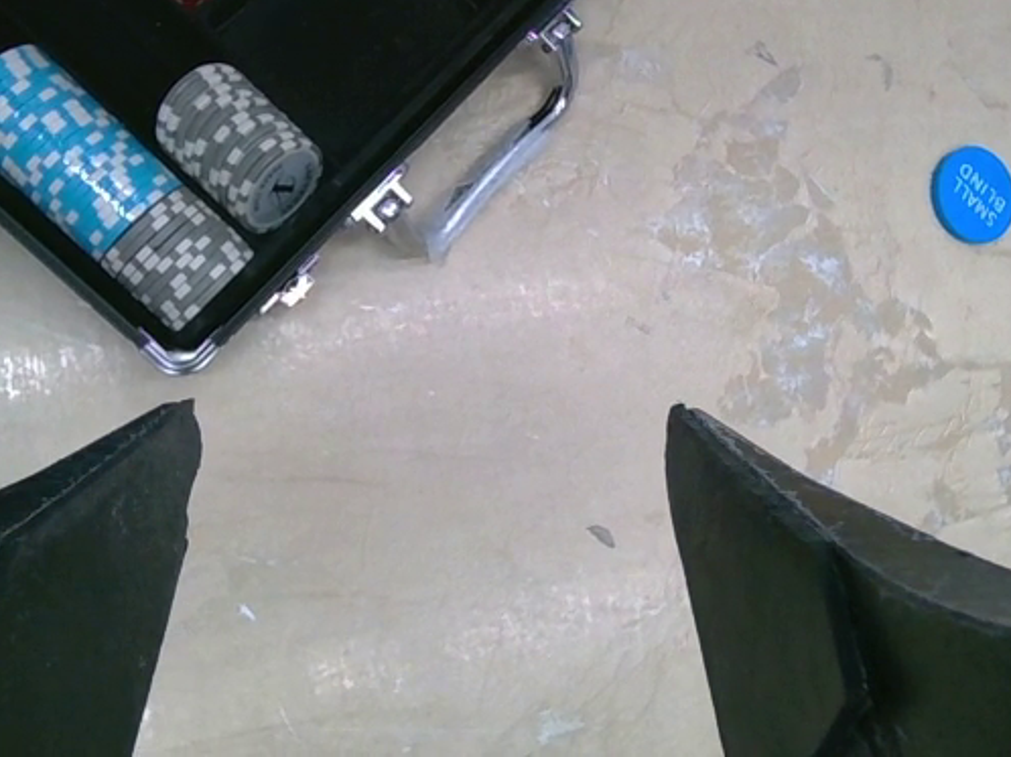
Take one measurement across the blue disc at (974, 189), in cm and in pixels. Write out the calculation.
Actual size ≈ 5.0 cm
Opposite edges: (974, 147), (974, 244)
Apparent size = 244 - 147 = 97 px
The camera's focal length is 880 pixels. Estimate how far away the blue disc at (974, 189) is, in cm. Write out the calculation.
Depth = focal length * actual size / apparent size = 880 * 5.0 / 97 = 45.4 cm
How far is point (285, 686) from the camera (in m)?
0.329
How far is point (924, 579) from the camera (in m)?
0.077
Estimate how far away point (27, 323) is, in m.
0.315
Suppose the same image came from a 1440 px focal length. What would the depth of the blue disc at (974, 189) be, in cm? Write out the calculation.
Depth = focal length * actual size / apparent size = 1440 * 5.0 / 97 = 74.2 cm
